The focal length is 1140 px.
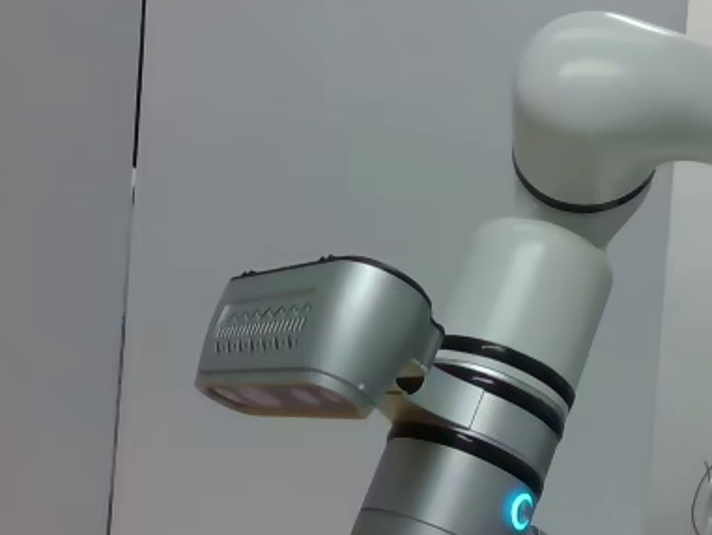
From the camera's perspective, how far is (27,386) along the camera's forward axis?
76.0 cm

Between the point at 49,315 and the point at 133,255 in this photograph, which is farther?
the point at 133,255

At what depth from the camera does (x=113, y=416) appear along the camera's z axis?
0.88 metres

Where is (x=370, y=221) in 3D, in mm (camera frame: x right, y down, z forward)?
(11, -34, 837)

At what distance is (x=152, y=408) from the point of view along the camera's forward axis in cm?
87.5

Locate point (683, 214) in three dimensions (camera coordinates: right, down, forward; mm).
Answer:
(688, -112, 2424)

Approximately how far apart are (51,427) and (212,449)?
12.8cm

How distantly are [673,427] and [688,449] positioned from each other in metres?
0.06

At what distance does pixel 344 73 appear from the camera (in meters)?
0.84

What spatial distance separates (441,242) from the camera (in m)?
0.82

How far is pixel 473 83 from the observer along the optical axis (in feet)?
2.69

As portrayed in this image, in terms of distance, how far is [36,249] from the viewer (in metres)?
0.76

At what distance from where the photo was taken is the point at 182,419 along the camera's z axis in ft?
2.85

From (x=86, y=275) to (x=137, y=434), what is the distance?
13.6 cm

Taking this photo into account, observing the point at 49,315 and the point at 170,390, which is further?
the point at 170,390

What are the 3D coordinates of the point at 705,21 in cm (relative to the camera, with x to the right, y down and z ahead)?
(81.0, -57.0, 269.5)

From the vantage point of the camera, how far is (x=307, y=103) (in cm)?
84.9

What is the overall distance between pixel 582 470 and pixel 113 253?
15.02 inches

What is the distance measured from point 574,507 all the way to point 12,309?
0.41 m

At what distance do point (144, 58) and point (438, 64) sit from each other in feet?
0.75
